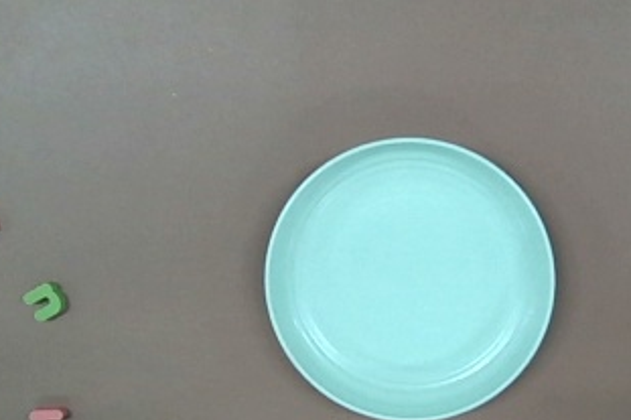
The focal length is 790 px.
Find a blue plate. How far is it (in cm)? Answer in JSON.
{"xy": [408, 256], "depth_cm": 55.6}
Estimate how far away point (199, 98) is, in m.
0.545
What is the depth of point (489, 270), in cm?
55.4
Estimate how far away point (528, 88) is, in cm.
53.7
